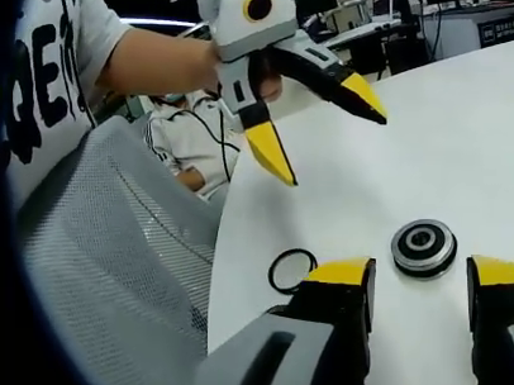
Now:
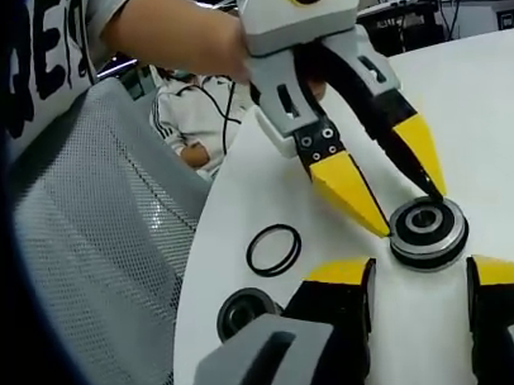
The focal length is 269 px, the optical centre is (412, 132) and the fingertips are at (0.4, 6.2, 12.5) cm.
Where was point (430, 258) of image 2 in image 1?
[427, 270]
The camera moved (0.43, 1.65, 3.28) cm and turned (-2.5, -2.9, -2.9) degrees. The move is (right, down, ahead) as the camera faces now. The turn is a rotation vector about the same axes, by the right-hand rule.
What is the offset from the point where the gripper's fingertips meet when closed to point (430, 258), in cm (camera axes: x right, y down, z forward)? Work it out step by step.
Match in image 1: (427, 270)
Lens distortion: too large to triangulate
Estimated depth ≈ 12.1 cm
Right of the camera ≈ 0.9 cm
Down from the camera ≈ 6.2 cm
Offset = (right, down, depth) − fingertips = (0.9, 6.2, 12.1) − (0.4, 6.2, 12.5) = (0.5, 0.0, -0.4) cm
Between the fingers? yes
